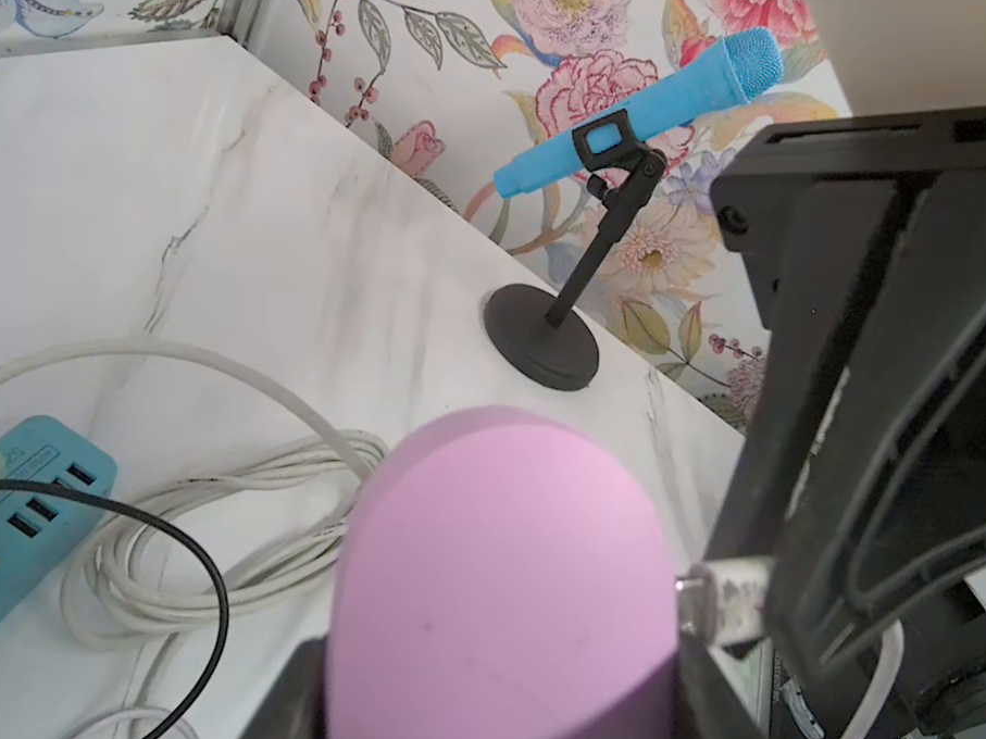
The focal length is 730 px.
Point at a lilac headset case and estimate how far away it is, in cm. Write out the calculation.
Location: (503, 589)
Edge pixels: (327, 671), (672, 671)
Span in pixels = 672 − 327 = 345 px
Actual span ≈ 3.4 cm
Depth = focal length × actual span / span in pixels = 730 × 3.4 / 345 = 7.2 cm
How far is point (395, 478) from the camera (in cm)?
7.3
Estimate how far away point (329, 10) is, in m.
0.82
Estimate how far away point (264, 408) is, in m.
0.45
